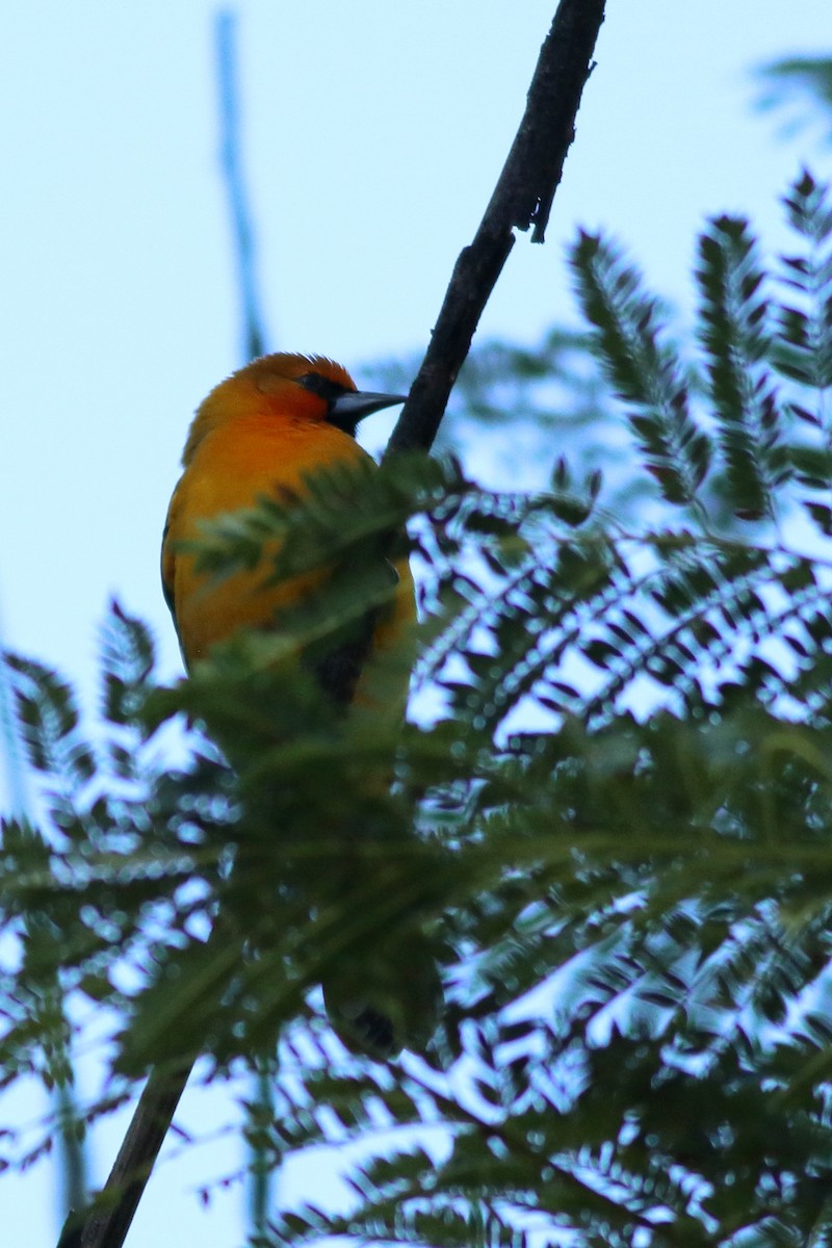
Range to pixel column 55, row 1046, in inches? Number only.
12.3

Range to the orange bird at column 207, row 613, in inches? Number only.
22.9

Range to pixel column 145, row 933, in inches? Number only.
12.3

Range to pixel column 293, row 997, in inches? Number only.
12.1

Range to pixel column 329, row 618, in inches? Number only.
12.9

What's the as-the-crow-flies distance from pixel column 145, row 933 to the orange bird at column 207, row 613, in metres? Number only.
0.271

